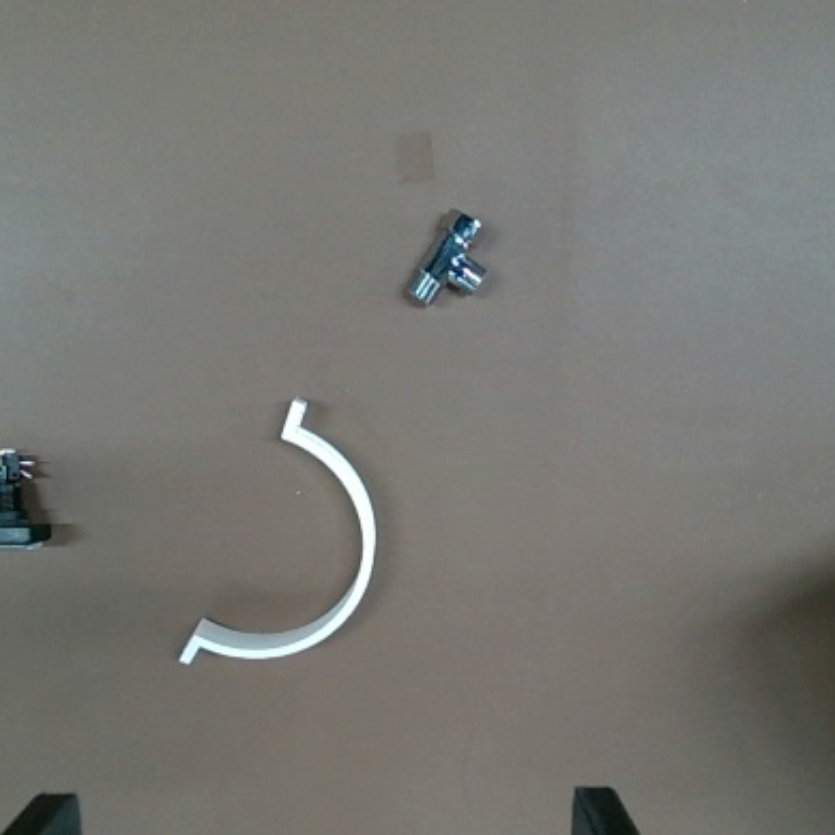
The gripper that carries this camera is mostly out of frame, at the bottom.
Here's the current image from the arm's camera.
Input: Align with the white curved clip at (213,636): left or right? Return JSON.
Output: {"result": "left"}
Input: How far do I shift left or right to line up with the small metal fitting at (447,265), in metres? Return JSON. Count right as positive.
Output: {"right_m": 0.048}
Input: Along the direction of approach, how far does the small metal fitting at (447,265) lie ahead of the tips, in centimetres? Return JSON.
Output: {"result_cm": 36.3}
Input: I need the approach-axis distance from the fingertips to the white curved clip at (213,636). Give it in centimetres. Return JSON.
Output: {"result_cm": 39.6}
